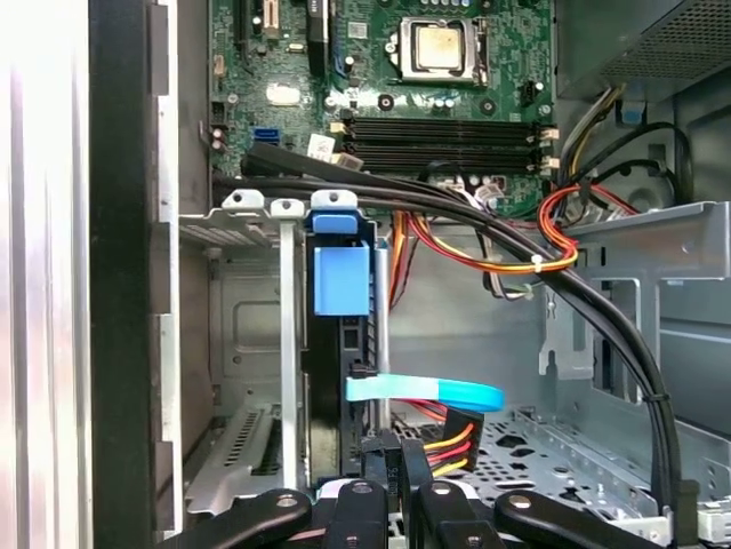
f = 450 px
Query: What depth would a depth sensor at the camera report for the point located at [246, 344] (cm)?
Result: Around 32.0 centimetres.
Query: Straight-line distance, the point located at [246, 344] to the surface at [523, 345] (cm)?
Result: Around 20.8 centimetres.
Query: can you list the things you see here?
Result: a green motherboard with a processor and black memory slots, black, red and yellow cables, a bright blue cable, a drive with a blue latch, a metal case and a black gripper.
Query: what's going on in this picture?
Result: a black robot gripper is reaching into an open desktop computer case, near a drive held in a bay with a blue latch.
